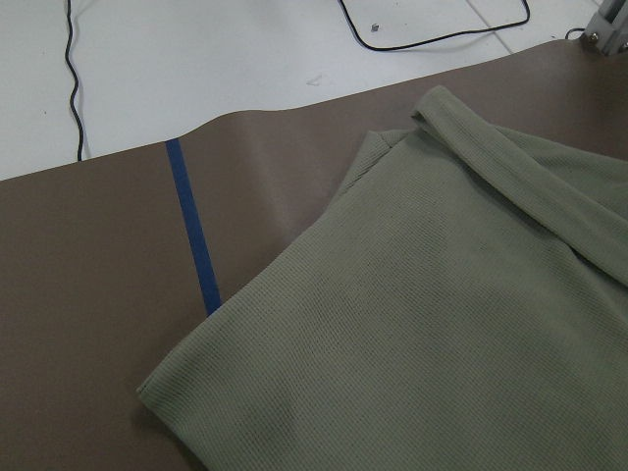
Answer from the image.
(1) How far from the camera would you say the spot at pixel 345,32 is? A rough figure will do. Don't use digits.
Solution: fifty-seven centimetres
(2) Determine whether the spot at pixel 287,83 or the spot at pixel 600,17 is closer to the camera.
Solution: the spot at pixel 600,17
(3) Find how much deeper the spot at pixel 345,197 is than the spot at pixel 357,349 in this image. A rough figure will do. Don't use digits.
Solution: four centimetres
